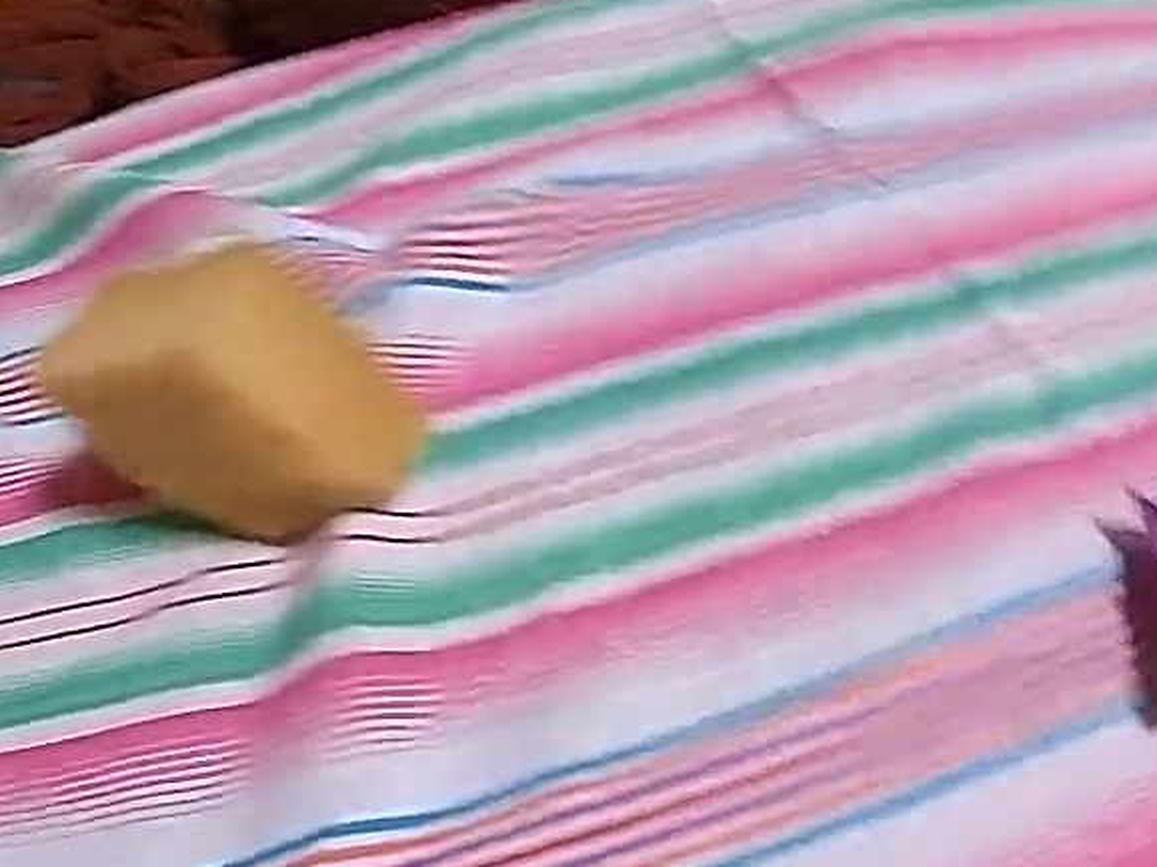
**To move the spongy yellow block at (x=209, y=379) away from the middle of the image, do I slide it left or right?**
left

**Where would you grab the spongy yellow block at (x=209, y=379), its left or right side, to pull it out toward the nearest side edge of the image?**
left

